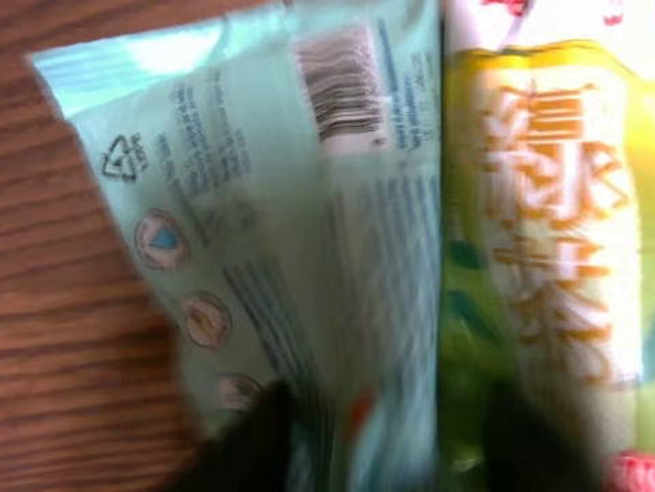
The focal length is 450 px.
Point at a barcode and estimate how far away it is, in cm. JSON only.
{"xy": [337, 66], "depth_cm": 8.8}
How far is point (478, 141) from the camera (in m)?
0.087
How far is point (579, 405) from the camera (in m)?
0.084
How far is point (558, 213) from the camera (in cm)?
8.3
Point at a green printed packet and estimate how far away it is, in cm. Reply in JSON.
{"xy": [253, 116], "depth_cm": 9.4}
